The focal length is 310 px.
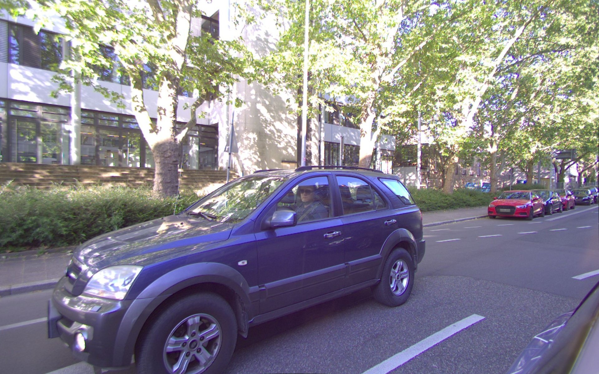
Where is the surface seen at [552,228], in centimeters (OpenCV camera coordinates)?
(908, 154, 1094)

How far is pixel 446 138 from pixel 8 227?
1852 cm

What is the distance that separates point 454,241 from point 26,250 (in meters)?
9.96

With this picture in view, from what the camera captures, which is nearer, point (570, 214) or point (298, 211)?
point (298, 211)

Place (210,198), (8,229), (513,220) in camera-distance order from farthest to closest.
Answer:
(513,220) → (8,229) → (210,198)

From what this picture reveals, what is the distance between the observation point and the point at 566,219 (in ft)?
46.5

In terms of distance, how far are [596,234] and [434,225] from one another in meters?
4.74

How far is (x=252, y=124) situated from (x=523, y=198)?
49.0 ft

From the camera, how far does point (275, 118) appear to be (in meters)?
19.9

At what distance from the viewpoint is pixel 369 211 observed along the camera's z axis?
12.1ft

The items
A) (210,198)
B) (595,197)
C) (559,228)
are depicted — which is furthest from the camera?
(595,197)

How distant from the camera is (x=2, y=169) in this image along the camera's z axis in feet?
38.9

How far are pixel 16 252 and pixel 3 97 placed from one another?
1396 centimetres

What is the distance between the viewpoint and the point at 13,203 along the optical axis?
6339 millimetres

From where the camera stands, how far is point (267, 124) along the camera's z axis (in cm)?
1952

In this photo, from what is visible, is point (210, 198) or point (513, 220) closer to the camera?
point (210, 198)

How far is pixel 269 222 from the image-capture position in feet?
14.5

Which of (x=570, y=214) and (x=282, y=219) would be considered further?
(x=570, y=214)

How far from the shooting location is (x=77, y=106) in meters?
17.2

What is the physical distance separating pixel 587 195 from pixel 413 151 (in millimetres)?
24496

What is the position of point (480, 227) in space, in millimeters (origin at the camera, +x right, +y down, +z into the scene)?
(6856, 1585, 11467)

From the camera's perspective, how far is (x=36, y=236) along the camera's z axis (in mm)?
6219

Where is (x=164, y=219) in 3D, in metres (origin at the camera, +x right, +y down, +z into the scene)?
(-1.30, 0.34, 3.08)
